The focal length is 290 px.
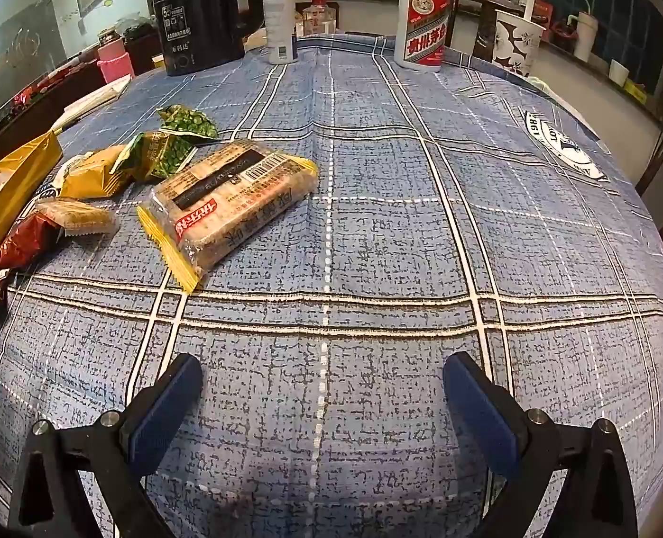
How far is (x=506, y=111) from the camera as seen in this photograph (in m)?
0.28

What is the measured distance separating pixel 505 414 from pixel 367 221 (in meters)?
0.12

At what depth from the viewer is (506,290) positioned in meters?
0.14

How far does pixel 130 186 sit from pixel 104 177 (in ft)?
0.09

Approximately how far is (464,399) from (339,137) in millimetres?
197

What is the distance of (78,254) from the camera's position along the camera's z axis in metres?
0.14

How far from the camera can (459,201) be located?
6.81 inches

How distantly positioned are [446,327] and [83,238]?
237 millimetres

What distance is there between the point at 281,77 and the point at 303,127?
0.15 m

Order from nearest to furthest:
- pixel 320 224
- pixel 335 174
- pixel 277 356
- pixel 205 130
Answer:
pixel 277 356
pixel 320 224
pixel 335 174
pixel 205 130

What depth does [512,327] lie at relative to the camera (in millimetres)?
123

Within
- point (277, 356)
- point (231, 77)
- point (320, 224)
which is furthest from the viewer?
point (231, 77)

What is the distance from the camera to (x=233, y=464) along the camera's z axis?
8.8cm

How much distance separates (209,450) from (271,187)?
0.423 feet

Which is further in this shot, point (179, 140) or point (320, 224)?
point (179, 140)

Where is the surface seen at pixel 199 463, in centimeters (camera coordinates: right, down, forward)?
(-5.0, 7.6, 8.6)

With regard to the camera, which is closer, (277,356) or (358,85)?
(277,356)

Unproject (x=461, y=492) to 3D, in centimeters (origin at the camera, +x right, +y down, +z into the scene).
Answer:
(5.2, 8.7, 8.1)

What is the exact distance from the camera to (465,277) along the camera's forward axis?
0.14 m

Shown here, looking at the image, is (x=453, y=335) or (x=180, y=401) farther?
(x=453, y=335)

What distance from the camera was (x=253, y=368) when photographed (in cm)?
11.1

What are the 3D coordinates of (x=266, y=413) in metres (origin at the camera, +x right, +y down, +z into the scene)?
(-0.025, 0.056, 0.101)

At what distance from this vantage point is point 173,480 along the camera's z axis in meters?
0.08
